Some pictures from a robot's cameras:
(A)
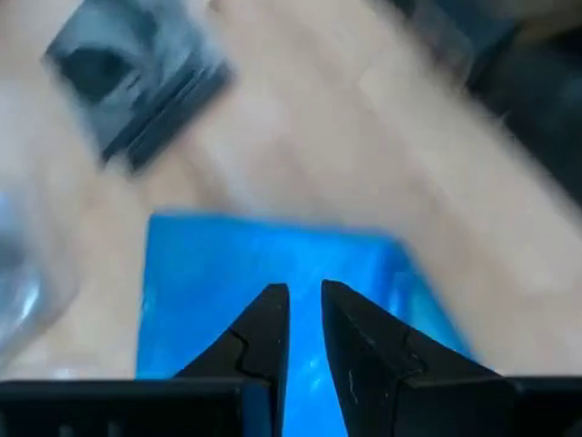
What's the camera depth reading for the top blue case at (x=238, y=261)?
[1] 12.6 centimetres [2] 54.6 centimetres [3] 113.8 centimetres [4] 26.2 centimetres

4

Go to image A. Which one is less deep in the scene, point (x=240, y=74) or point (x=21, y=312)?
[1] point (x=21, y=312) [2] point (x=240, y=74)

2

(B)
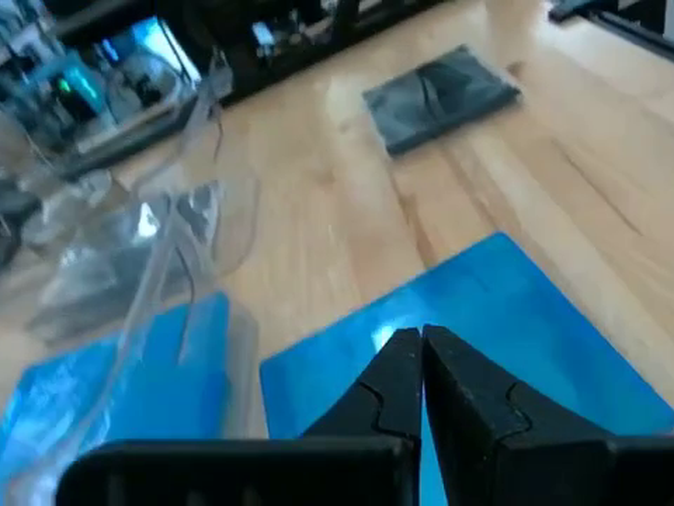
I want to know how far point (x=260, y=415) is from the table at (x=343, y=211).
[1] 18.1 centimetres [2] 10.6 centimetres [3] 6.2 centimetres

1

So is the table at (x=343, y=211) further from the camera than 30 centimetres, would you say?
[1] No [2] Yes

2

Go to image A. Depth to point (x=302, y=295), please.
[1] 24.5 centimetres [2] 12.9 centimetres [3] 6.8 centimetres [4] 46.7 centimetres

1

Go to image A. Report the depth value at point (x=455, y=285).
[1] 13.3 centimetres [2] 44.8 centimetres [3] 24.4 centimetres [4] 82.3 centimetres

3

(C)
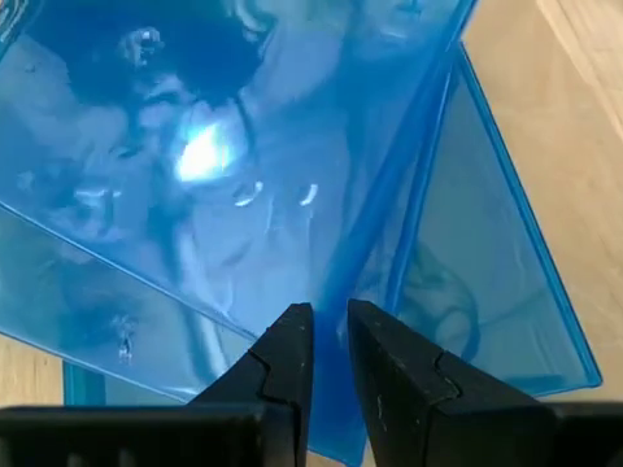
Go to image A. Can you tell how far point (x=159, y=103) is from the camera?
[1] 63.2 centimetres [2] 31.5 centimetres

2

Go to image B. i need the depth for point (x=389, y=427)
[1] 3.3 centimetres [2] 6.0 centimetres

2

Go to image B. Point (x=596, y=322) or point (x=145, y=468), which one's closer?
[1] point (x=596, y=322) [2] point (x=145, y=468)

2

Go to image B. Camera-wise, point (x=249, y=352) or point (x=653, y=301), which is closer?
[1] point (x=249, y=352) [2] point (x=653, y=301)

2

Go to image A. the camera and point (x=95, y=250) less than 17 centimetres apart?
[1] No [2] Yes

1

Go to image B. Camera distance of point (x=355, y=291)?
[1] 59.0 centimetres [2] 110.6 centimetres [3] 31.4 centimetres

3

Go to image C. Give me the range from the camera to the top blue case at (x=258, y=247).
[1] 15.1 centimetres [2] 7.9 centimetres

1

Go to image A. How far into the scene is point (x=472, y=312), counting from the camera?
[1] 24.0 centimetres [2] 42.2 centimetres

1

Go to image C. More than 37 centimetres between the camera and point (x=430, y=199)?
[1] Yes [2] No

2

